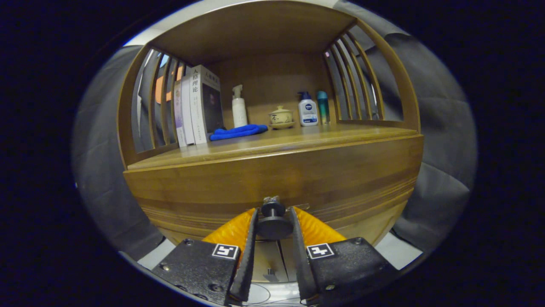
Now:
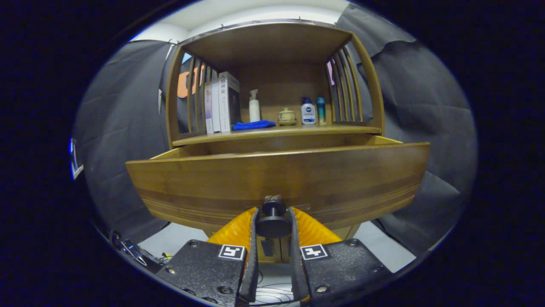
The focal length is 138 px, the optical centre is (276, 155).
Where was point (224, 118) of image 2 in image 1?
[197, 125]
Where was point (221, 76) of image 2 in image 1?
[193, 71]
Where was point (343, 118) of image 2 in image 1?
[352, 116]
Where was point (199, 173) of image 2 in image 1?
moved
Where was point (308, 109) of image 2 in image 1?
[308, 106]
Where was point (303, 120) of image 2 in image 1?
[303, 120]
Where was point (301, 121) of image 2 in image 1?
[300, 122]
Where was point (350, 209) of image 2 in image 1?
moved
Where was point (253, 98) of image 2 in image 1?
[236, 96]
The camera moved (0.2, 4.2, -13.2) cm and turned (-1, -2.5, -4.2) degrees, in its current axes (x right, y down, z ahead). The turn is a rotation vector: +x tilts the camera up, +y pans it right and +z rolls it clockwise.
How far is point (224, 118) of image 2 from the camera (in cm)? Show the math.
Same point in image 1: (197, 125)
Lens distortion: too large to triangulate
Depth by eye ≈ 44.5 cm
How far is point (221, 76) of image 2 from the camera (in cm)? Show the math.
Same point in image 1: (193, 71)
Lens distortion: too large to triangulate
Depth by eye ≈ 39.1 cm
